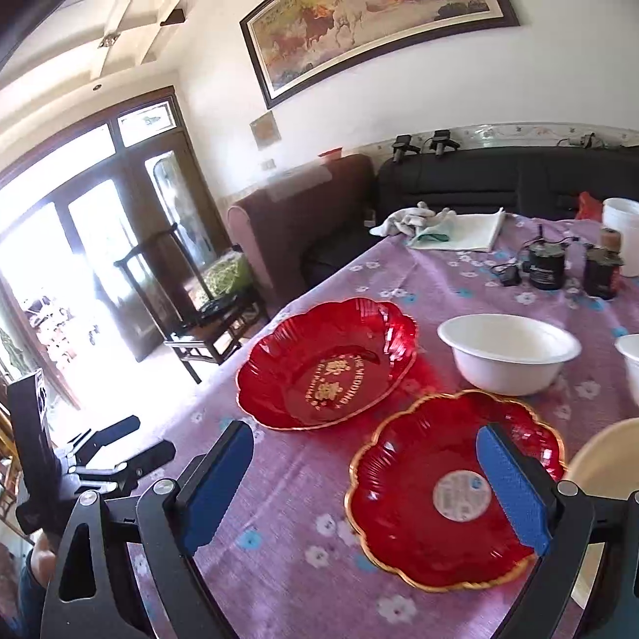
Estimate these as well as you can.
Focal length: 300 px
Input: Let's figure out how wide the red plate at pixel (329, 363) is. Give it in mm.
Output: 206 millimetres
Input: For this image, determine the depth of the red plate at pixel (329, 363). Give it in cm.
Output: 37.2 centimetres
